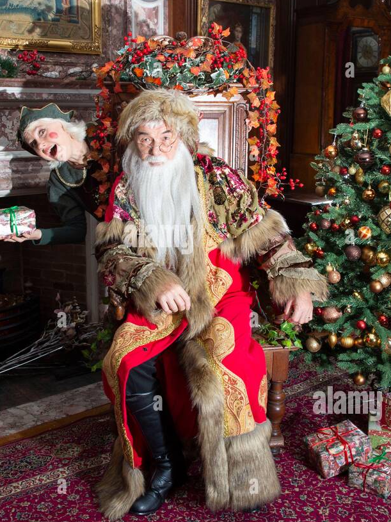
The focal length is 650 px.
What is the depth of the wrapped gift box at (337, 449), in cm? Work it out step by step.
Edge pixels: (310, 462), (366, 434)
True size ≈ 27.9 cm
Size in pixels = √((366 − 310)² + (462 − 434)²) = 63 px
Depth = focal length × true size / size in pixels = 650 × 27.9 / 63 = 287.9 cm
